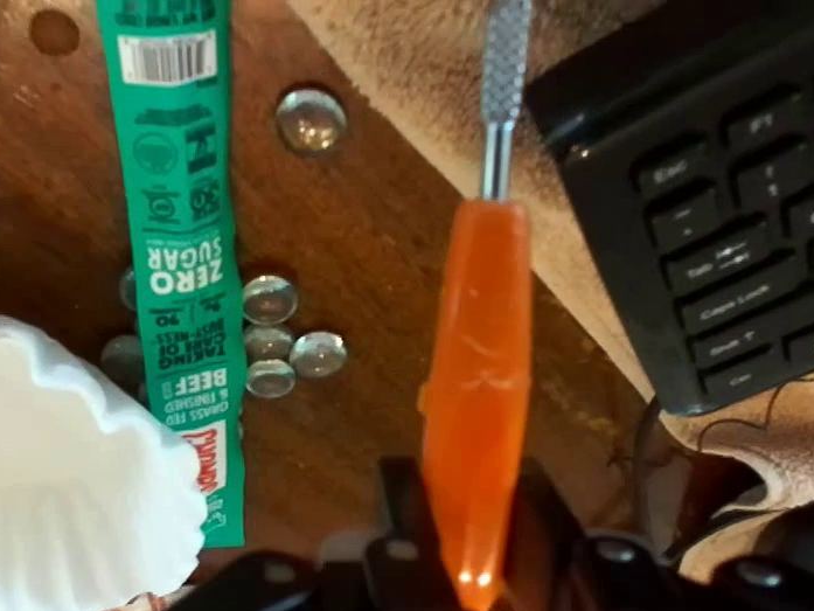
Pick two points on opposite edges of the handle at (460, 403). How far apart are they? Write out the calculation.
True size ≈ 1.9 cm
Opposite edges: (419, 398), (526, 412)
Size in pixels = √((526 - 419)² + (412 - 398)²) = 108 px
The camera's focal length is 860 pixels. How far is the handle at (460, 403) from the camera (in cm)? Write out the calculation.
Depth = focal length × true size / size in pixels = 860 × 1.9 / 108 = 15.1 cm
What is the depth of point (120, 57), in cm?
19.4
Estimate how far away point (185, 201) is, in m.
0.222
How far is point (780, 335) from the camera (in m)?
0.239
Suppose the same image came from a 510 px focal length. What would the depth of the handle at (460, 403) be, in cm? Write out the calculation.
Depth = focal length × true size / size in pixels = 510 × 1.9 / 108 = 9.0 cm
